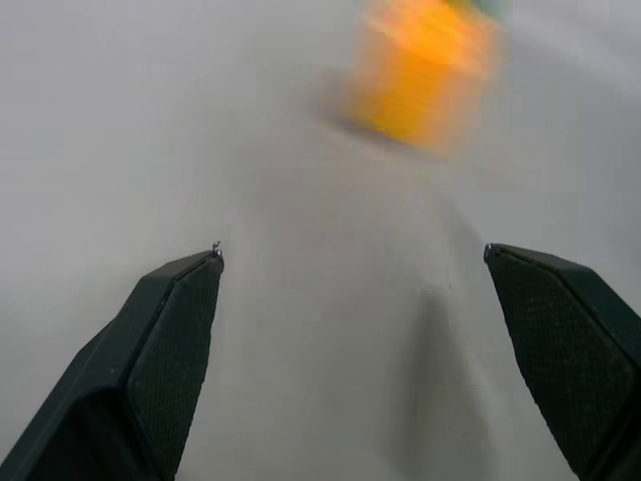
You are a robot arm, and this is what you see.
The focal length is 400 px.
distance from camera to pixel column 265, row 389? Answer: Roughly 9.7 cm.
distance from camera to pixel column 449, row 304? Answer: Roughly 12.1 cm.
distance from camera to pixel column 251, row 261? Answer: Roughly 12.0 cm.
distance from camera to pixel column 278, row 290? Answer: Roughly 11.6 cm.
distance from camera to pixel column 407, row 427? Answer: Roughly 10.0 cm.
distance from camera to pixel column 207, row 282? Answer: Roughly 9.0 cm.
